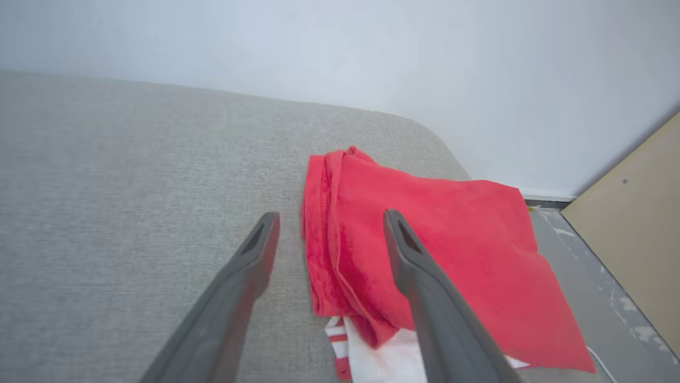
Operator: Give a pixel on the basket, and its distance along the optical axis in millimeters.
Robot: Not in this picture
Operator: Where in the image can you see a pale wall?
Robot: (372, 53)
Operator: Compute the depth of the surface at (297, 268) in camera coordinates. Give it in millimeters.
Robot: 177mm
